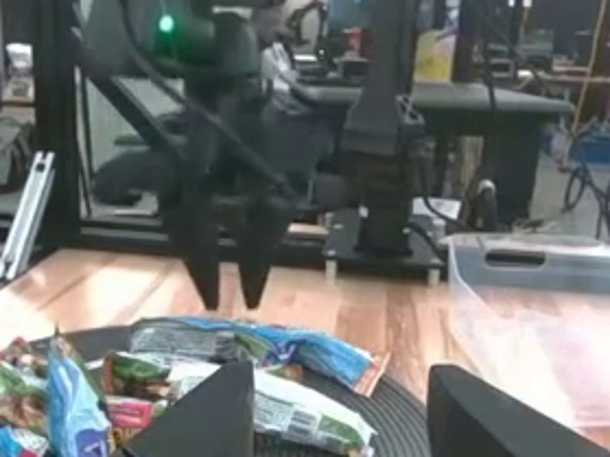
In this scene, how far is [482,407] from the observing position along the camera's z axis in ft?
0.291

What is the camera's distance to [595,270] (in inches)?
25.76

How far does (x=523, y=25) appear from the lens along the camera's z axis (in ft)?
12.570

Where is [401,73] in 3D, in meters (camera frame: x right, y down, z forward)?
(0.093, -0.151, 0.706)

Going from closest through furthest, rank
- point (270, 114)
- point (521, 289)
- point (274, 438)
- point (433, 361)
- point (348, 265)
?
point (274, 438) → point (270, 114) → point (433, 361) → point (521, 289) → point (348, 265)

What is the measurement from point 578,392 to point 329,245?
0.330 metres

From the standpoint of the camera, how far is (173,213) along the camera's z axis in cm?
48.7

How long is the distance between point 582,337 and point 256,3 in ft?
1.178

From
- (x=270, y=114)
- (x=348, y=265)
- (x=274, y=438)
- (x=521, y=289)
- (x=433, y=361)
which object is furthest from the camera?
(x=348, y=265)

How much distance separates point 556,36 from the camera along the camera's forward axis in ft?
12.597

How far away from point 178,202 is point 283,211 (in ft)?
0.262

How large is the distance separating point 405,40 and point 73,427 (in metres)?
0.490

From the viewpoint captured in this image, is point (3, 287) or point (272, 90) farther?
point (3, 287)

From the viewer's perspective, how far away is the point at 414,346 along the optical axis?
59.4 centimetres

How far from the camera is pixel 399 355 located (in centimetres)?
57.8

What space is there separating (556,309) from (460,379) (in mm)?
579

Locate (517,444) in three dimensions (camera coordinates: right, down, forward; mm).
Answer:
(23, 24, 77)

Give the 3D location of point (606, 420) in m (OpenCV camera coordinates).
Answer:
(0.211, 0.135, 0.498)

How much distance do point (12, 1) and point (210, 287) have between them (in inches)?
178.94

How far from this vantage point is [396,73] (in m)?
0.703

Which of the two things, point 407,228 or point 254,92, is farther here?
point 407,228

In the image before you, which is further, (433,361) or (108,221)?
(108,221)

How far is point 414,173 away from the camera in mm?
743
